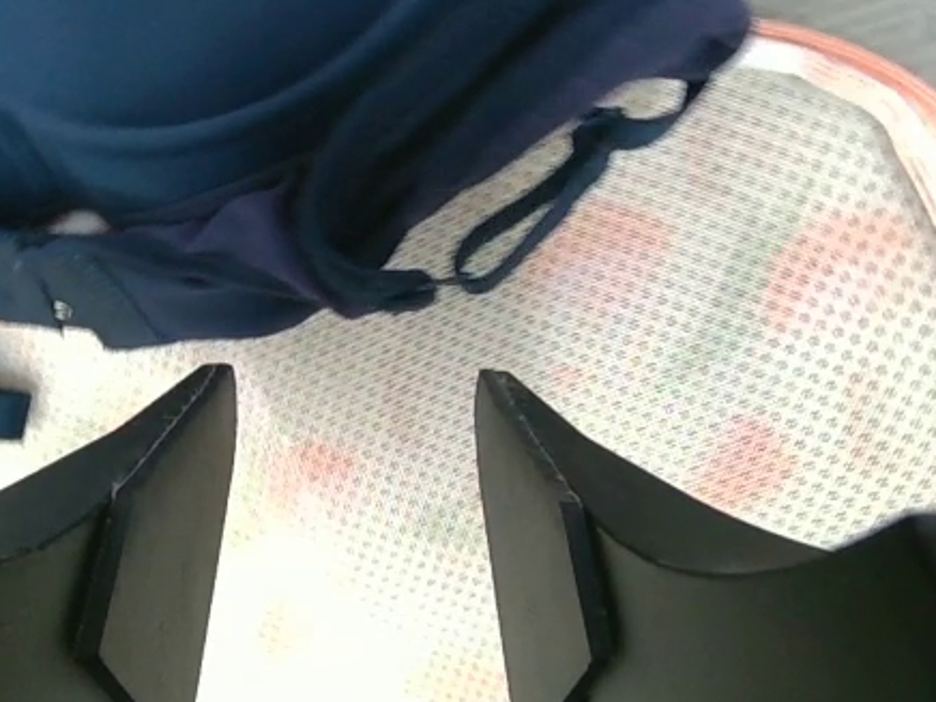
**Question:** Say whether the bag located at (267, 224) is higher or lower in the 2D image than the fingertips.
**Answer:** higher

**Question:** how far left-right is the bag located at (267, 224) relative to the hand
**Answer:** 1.4 cm to the left

